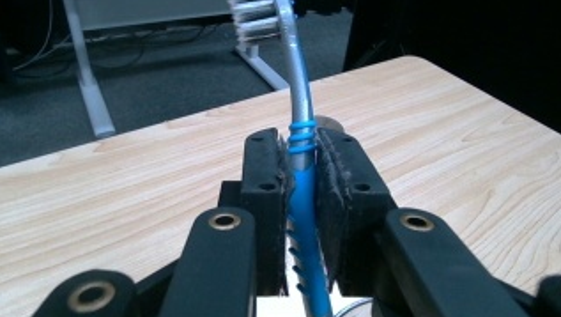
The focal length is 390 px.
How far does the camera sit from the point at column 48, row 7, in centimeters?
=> 161 cm
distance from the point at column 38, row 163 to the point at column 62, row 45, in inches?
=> 67 in
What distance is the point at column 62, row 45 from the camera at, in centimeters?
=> 174 cm
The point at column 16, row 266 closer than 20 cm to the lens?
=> No
